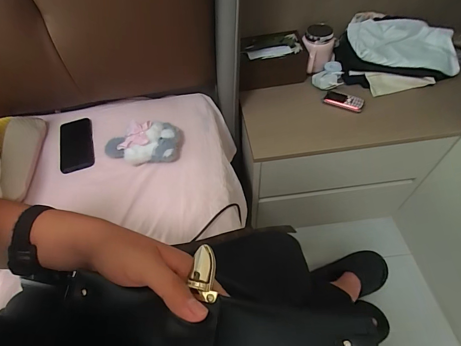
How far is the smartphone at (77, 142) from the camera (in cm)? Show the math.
Edge pixels: (73, 121), (77, 170)
Real size across the view ≈ 12.6 cm
Size in pixels = sqrt((77 - 73)^2 + (170 - 121)^2) = 49 px
Focal length ≈ 300 px
Depth = focal length * real size / size in pixels = 300 * 12.6 / 49 = 77.1 cm
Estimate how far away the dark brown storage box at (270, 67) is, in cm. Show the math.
Edge pixels: (239, 59), (308, 59)
Real size across the view ≈ 20.8 cm
Size in pixels = 308 - 239 = 69 px
Depth = focal length * real size / size in pixels = 300 * 20.8 / 69 = 90.4 cm
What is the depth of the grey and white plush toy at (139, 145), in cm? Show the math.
Edge pixels: (104, 147), (183, 139)
Real size across the view ≈ 18.5 cm
Size in pixels = sqrt((183 - 104)^2 + (147 - 139)^2) = 79 px
Depth = focal length * real size / size in pixels = 300 * 18.5 / 79 = 70.3 cm
